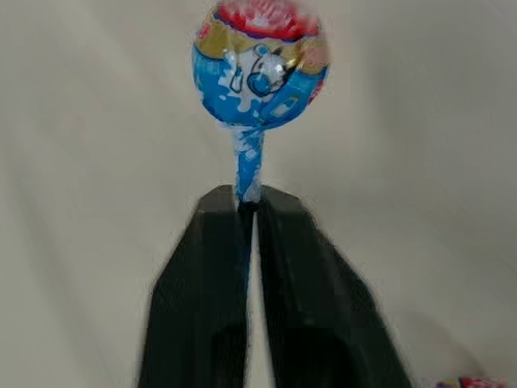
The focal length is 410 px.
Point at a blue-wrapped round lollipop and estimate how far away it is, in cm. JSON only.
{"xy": [261, 51], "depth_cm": 8.1}
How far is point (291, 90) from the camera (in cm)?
8.1
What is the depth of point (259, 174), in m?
0.092
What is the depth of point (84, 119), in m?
0.167
